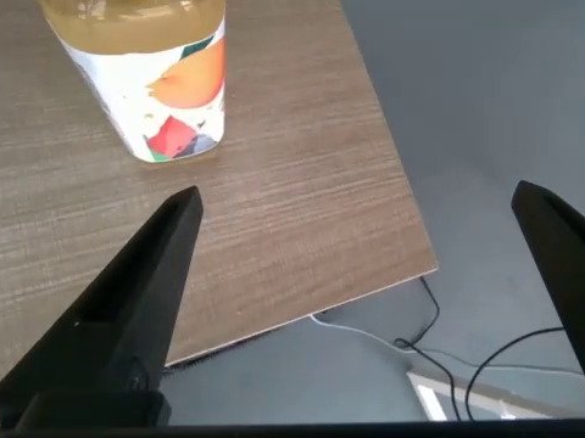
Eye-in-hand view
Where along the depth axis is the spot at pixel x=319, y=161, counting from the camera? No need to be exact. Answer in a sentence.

The camera depth at the spot at pixel x=319, y=161 is 0.28 meters.

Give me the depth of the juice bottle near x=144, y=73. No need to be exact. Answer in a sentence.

The juice bottle near x=144, y=73 is at a depth of 0.16 meters.

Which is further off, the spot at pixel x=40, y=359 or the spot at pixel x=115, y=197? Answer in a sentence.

Of the pair the spot at pixel x=40, y=359 and the spot at pixel x=115, y=197, the one farther out is the spot at pixel x=115, y=197.

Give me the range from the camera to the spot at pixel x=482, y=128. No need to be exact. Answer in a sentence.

The spot at pixel x=482, y=128 is at a depth of 1.25 meters.

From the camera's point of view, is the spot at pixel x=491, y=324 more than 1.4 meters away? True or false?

false

